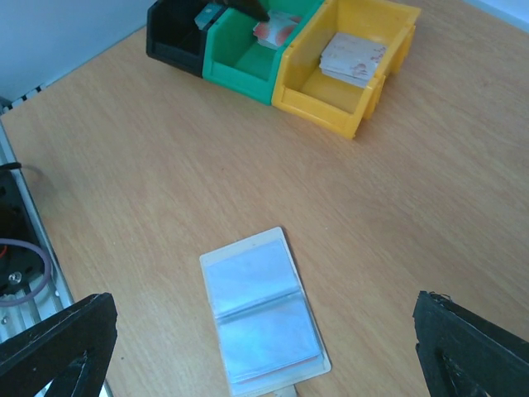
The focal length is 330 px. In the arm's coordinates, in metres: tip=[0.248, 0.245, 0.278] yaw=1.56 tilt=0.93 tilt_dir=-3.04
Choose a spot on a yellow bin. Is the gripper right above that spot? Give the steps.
Yellow bin: at (344, 101)
Going straight down, the gripper lands at: (302, 347)
Error right in the picture ≈ 0.072 m
Error up in the picture ≈ 0.309 m
Picture right, in the arm's axes = (cos(yaw), sin(yaw)) = (cos(1.56), sin(1.56)) = (0.011, 1.000)
Picture up, in the arm's axes = (-sin(yaw), cos(yaw)) = (-1.000, 0.011)
Move = error right × picture right + error up × picture up = 0.072 × (0.011, 1.000) + 0.309 × (-1.000, 0.011) = (-0.308, 0.075) m
Goal = tip + move = (0.248, 0.245) + (-0.308, 0.075) = (-0.060, 0.320) m
Length of the move = √((-0.308)² + 0.075²) = 0.317 m
Lined up (within 0.02 m)? 0.317 ≥ 0.02, so no
